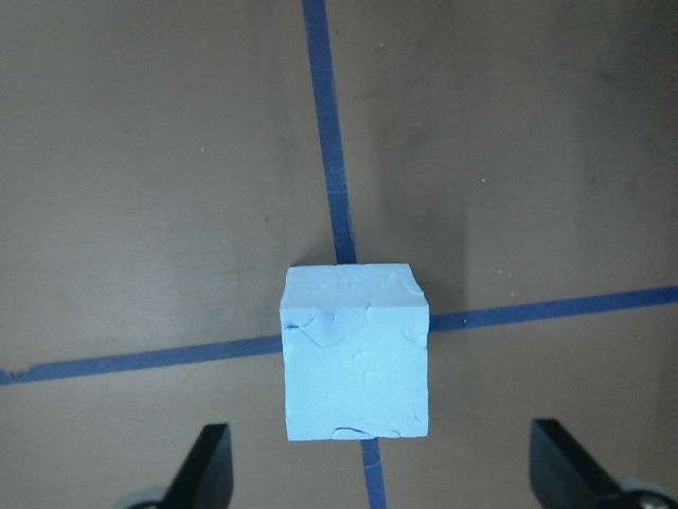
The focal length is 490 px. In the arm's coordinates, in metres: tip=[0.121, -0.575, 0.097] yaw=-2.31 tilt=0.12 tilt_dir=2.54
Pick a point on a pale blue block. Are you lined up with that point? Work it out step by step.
Pale blue block: at (354, 320)
Where the gripper would land: (368, 372)
Gap right in the image: about -0.005 m
Gap up in the image: about 0.022 m
Image right, in the arm's axes = (cos(yaw), sin(yaw)) = (cos(-2.31), sin(-2.31)) = (-0.674, -0.739)
Image up, in the arm's axes = (-sin(yaw), cos(yaw)) = (0.739, -0.674)
Move = gap right * image right + gap up * image up = -0.005 * (-0.674, -0.739) + 0.022 * (0.739, -0.674) = (0.020, -0.011) m
New position = tip + move = (0.121, -0.575) + (0.020, -0.011) = (0.141, -0.586) m
Length of the move = sqrt(0.020^2 + (-0.011)^2) = 0.023 m
Lined up (within 0.02 m)? 0.023 >= 0.02, so no
